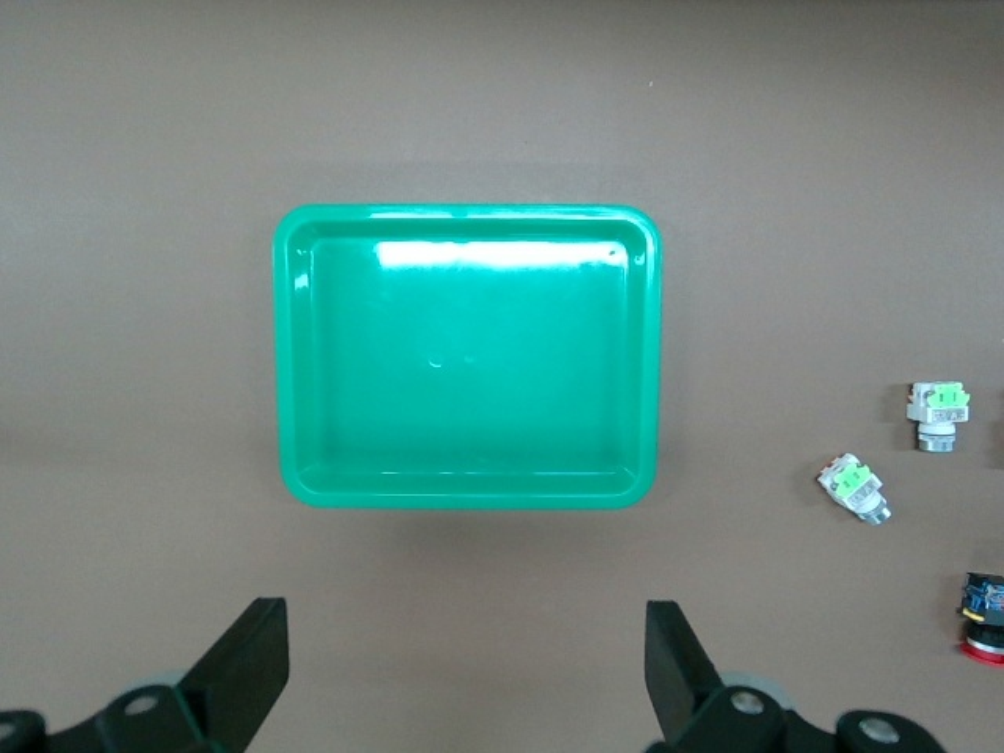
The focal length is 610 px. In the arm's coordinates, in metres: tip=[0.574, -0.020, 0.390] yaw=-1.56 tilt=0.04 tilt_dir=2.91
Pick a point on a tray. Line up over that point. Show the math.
Tray: pixel (468, 349)
Spot straight below the gripper: (500, 395)
Gap right in the picture: about -0.029 m
Gap up in the picture: about 0.043 m
Picture right, in the arm's axes = (cos(yaw), sin(yaw)) = (cos(-1.56), sin(-1.56)) = (0.011, -1.000)
Picture up, in the arm's axes = (-sin(yaw), cos(yaw)) = (1.000, 0.011)
Move = gap right * picture right + gap up * picture up = -0.029 * (0.011, -1.000) + 0.043 * (1.000, 0.011) = (0.043, 0.029) m
Target = tip + move = (0.574, -0.020) + (0.043, 0.029) = (0.617, 0.009) m
Length of the move = sqrt(0.043^2 + 0.029^2) = 0.052 m
Lined up to begin with (within 0.02 m)? 0.052 >= 0.02, so no
